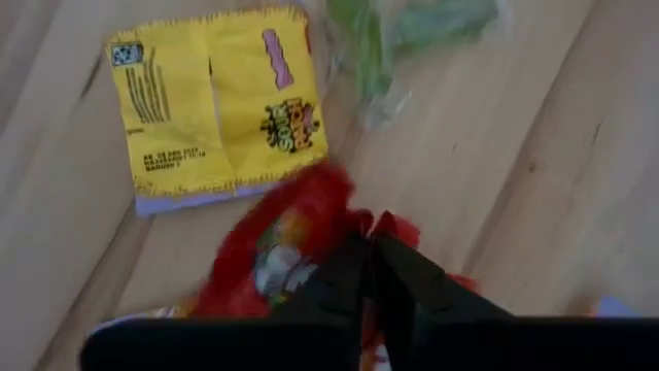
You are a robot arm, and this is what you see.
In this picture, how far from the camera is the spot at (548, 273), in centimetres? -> About 16.3 centimeters.
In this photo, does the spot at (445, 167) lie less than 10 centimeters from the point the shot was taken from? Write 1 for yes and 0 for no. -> 0
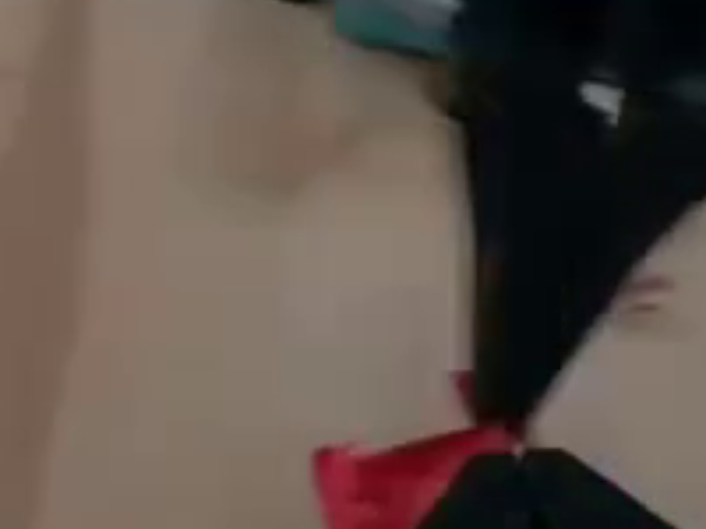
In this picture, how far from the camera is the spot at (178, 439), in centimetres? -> About 28.9 centimeters.
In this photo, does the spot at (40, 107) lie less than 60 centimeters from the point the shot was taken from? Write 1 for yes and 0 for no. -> 1
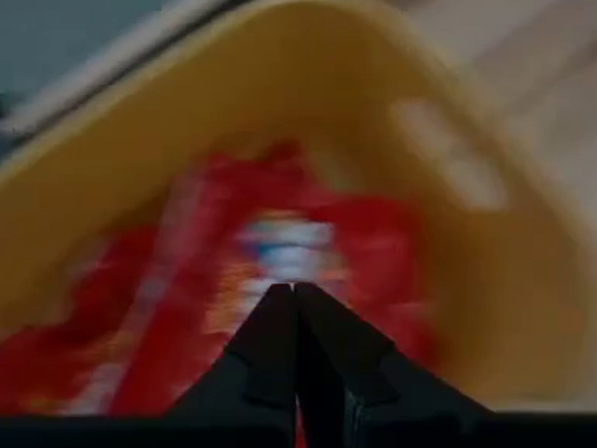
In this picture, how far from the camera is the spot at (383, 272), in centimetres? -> About 13.1 centimeters.
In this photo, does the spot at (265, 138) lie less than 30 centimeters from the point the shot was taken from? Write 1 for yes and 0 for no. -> 1
